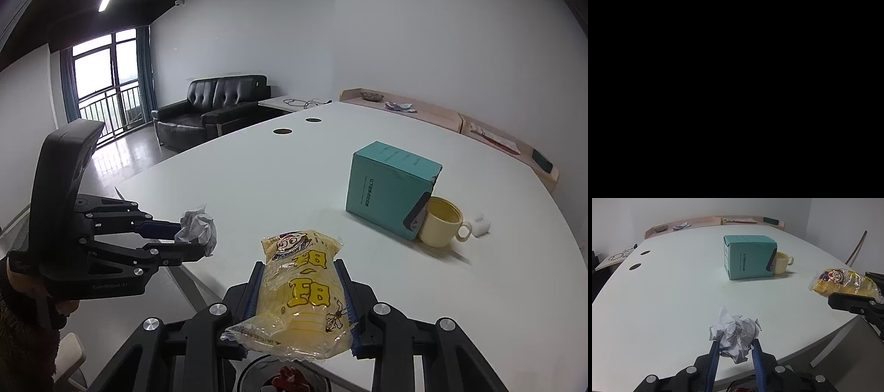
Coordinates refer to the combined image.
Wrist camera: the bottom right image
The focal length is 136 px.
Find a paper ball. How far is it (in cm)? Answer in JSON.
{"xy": [735, 334], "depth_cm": 11.0}
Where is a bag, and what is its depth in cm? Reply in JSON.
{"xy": [844, 283], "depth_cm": 10.5}
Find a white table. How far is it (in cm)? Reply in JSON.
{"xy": [670, 295], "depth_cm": 28.6}
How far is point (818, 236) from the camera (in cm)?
170.0
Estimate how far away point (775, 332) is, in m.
0.220
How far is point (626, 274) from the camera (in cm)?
38.7
